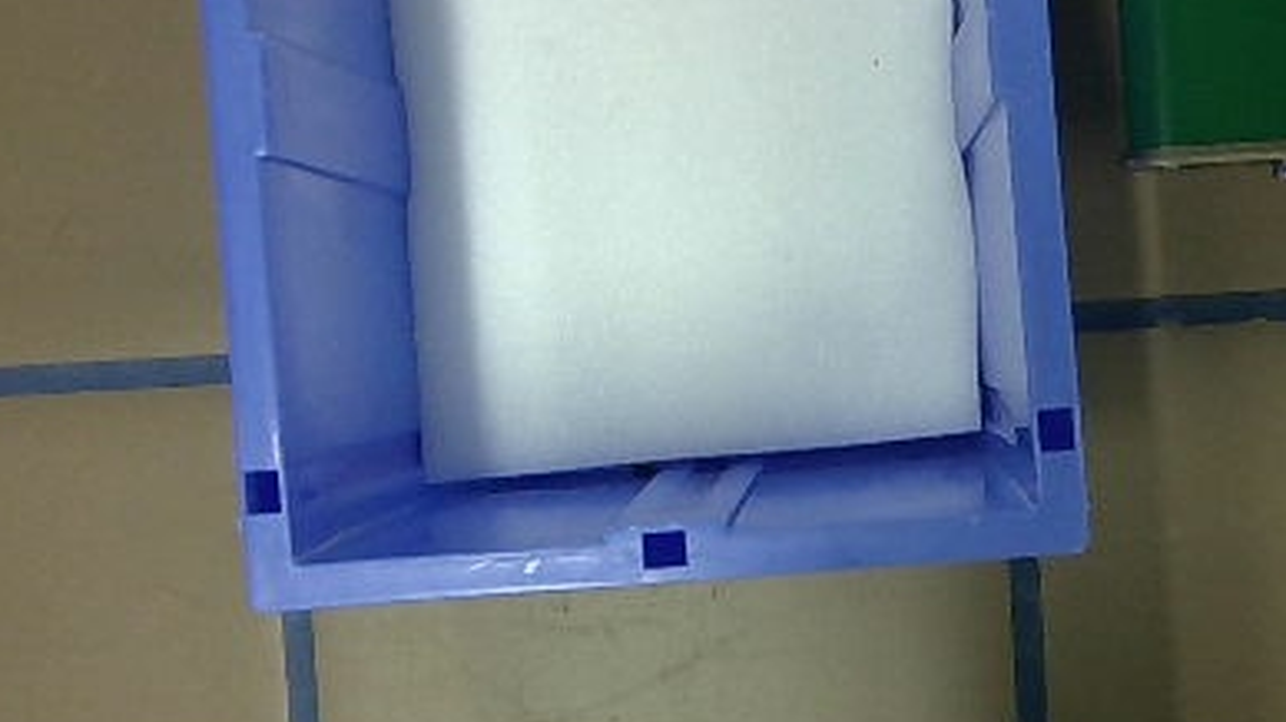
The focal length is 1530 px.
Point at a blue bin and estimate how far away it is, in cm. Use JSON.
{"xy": [346, 524], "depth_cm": 39.6}
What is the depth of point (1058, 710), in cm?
49.8
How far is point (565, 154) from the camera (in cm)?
46.3
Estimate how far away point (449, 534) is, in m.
0.40
